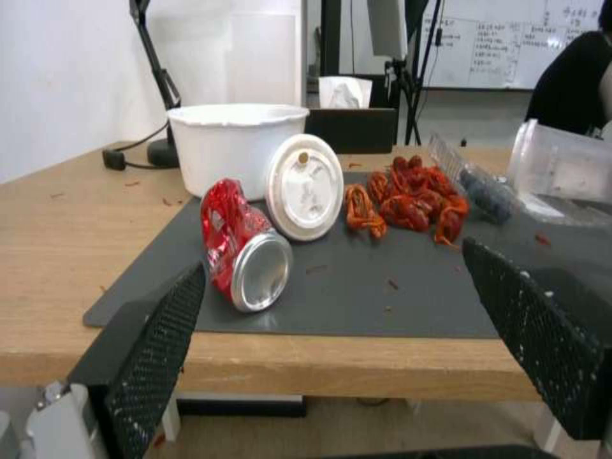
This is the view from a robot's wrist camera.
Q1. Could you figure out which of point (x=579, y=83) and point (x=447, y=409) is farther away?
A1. Point (x=579, y=83).

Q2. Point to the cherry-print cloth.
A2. No cherry-print cloth visible.

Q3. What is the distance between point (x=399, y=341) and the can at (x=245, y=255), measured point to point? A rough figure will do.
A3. 0.13m.

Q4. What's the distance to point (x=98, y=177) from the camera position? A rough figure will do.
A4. 0.57m.

